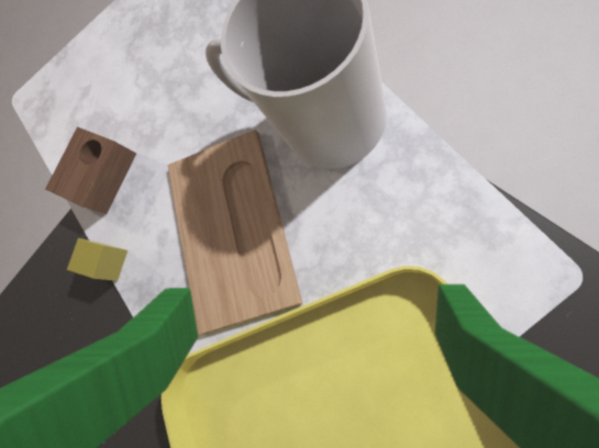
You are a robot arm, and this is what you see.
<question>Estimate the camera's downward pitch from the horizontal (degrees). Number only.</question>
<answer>68</answer>
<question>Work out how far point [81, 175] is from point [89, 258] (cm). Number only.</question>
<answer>8</answer>
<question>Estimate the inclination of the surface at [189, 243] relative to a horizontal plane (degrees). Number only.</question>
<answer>0</answer>
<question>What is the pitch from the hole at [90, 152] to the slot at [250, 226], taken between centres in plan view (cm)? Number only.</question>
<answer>17</answer>
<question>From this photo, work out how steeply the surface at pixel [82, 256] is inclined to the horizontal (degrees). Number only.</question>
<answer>0</answer>
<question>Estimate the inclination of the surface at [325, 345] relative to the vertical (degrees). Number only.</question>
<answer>90</answer>
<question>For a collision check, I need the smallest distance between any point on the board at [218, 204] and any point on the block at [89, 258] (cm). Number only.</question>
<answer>6</answer>
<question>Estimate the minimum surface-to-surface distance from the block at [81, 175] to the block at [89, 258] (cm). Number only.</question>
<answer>3</answer>
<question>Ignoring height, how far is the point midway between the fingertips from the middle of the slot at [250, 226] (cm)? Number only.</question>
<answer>12</answer>
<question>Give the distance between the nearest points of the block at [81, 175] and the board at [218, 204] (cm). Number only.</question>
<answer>5</answer>
